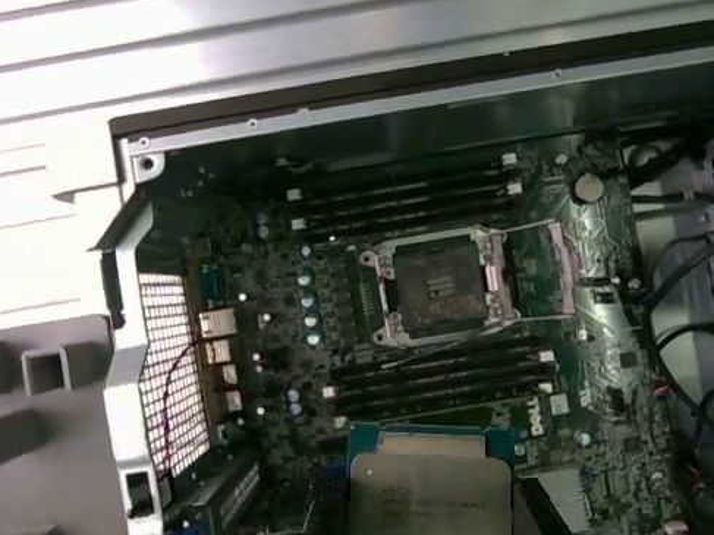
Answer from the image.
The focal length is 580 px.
The spot at pixel (6,49) has a depth from the camera of 17.8 in.
The photo places the spot at pixel (65,57) at a depth of 17.6 in.
Along the camera's viewing axis, the spot at pixel (129,296) is 11.0 in out.
From where the picture was taken, the spot at pixel (10,351) is about 17.2 in away.
The spot at pixel (144,288) has a depth from the camera of 11.4 in.
Going straight from the spot at pixel (10,351) to the spot at pixel (65,57) covers 8.7 in.
Seen from the camera, the spot at pixel (65,466) lies at a depth of 17.0 in.
The camera sees the spot at pixel (609,285) at a depth of 15.5 in.
